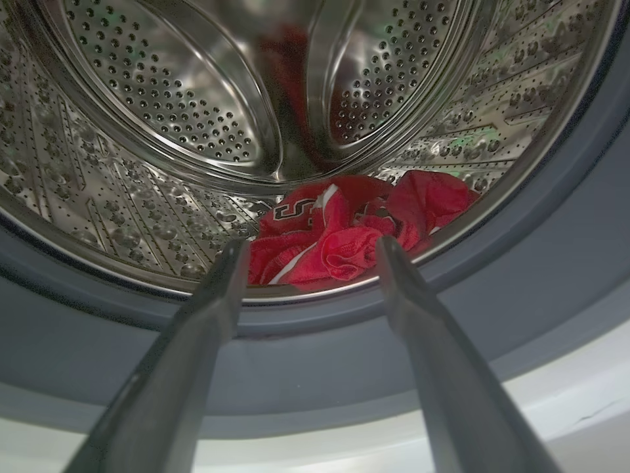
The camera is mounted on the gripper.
Input: Does the spot at pixel x=583, y=393 fall at a range of less than 8.2 centimetres from the camera? Yes or no?
Output: No.
Input: What's the depth to the spot at pixel x=316, y=256, in centimetres?
Output: 27.2 centimetres.
Input: Checking: how far is the perforated steel drum at x=164, y=104 from my camera right now, in centimetres?
Output: 43.9 centimetres.
Input: What's the distance to the red jersey at x=346, y=227 from the camera position, in centimetres?
Output: 27.4 centimetres.
Input: Could you estimate how far the grey rubber seal at x=589, y=249 is from the camera, in centimetres?
Output: 14.2 centimetres.
Input: How far away does the spot at pixel x=495, y=355 sit from the point where this was shot, in centimetres?
Output: 16.5 centimetres.
